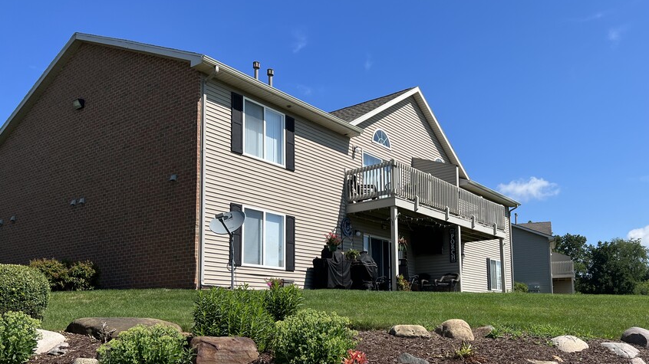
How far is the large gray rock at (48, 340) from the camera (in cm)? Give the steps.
Edge pixels: (37, 344), (67, 344)
Physical size ~ 33.4 cm
Size in pixels = 67 - 37 = 30 px
Focal length ~ 550 px
Depth = focal length * physical size / size in pixels = 550 * 33.4 / 30 = 612.3 cm
